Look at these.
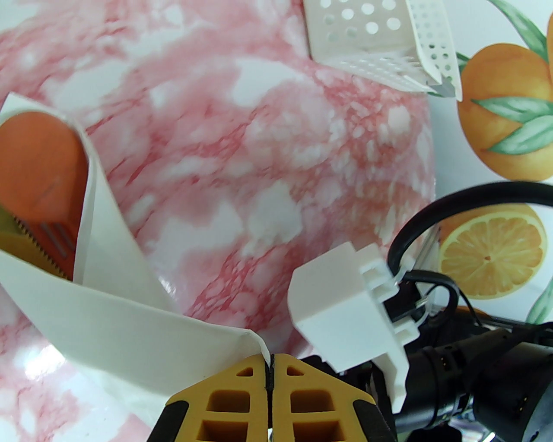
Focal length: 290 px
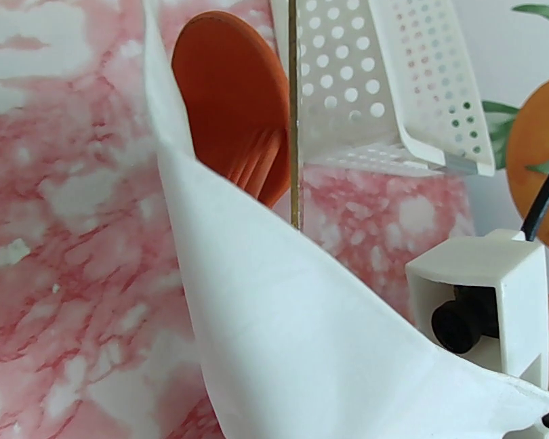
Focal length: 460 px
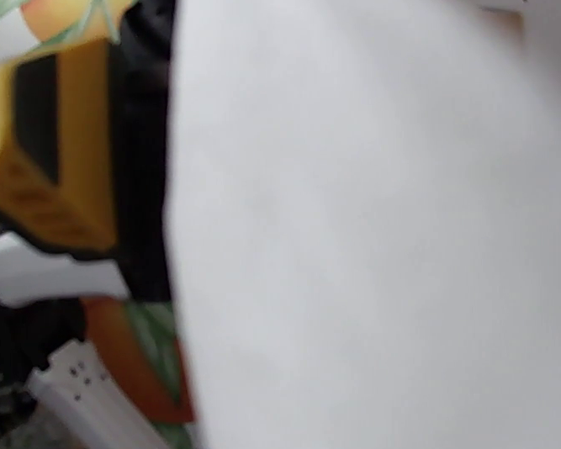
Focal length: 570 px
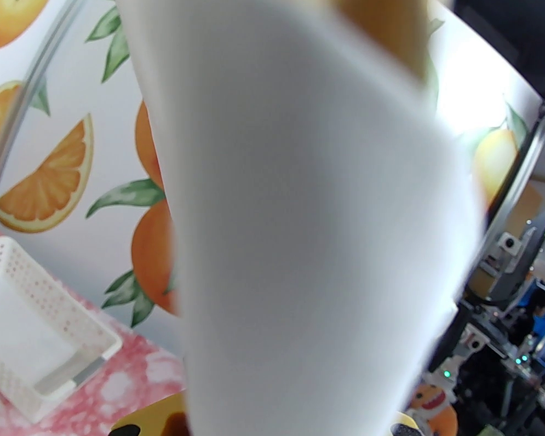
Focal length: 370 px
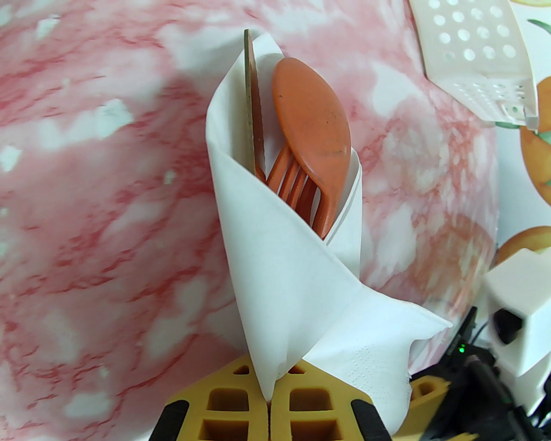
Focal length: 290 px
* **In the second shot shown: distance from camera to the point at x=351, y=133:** 27 centimetres.
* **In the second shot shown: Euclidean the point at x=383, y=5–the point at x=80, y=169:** 39 centimetres.
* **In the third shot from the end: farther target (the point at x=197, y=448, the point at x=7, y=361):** The point at x=197, y=448.
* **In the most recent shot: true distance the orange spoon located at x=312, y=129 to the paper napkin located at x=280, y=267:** 4 centimetres.
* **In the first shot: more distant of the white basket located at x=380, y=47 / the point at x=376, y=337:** The white basket located at x=380, y=47.
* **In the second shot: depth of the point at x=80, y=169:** 19 centimetres.
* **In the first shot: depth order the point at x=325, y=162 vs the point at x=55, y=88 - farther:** The point at x=325, y=162.
